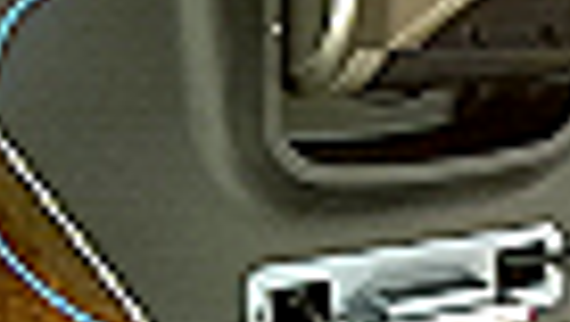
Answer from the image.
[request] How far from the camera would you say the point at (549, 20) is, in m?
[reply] 0.281 m.
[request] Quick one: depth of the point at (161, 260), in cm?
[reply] 38.2 cm.
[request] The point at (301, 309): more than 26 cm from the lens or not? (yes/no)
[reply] Yes.
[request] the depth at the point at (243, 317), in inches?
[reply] 16.0 in.
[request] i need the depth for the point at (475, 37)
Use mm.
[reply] 308 mm.
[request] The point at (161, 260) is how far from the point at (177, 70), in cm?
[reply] 9.7 cm.
